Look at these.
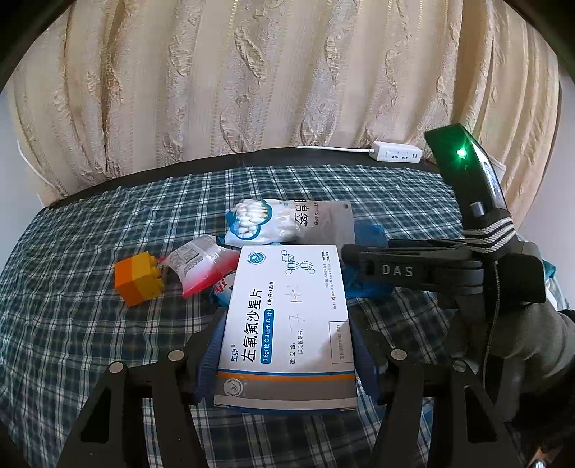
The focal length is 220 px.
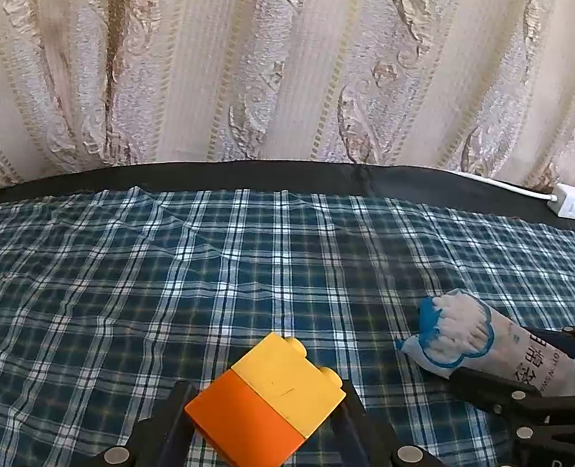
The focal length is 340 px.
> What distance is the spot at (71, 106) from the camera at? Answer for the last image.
about 30.8 centimeters
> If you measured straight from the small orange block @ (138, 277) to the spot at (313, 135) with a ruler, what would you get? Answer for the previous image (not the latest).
about 44.1 centimeters
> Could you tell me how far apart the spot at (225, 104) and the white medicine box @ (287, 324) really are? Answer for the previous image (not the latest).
about 42.0 centimeters
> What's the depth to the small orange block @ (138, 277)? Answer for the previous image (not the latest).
about 15.9 centimeters
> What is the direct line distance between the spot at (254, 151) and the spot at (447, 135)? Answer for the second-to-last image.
about 41.2 centimeters
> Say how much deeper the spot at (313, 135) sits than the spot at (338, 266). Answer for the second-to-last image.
about 31.1 centimeters
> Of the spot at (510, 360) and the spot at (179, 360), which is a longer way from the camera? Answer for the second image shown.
the spot at (179, 360)
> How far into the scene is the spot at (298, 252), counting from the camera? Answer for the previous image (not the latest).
about 14.0 centimeters
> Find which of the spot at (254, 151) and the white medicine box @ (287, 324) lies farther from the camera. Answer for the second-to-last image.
the spot at (254, 151)
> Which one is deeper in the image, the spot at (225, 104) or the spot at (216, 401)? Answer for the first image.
the spot at (225, 104)
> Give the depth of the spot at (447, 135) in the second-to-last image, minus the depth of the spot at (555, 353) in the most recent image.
-5.2 centimeters
